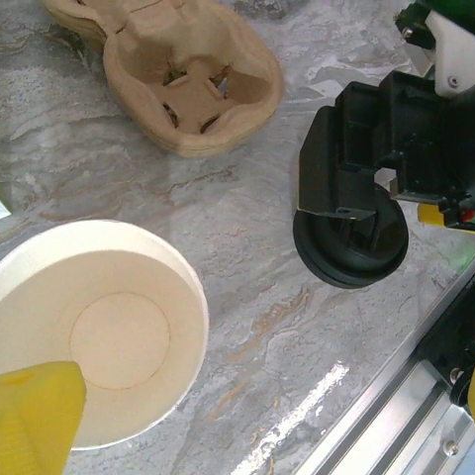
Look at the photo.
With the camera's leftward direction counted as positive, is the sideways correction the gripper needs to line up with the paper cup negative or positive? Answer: positive
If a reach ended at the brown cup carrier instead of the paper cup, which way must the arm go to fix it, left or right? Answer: left
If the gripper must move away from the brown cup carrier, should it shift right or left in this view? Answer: right
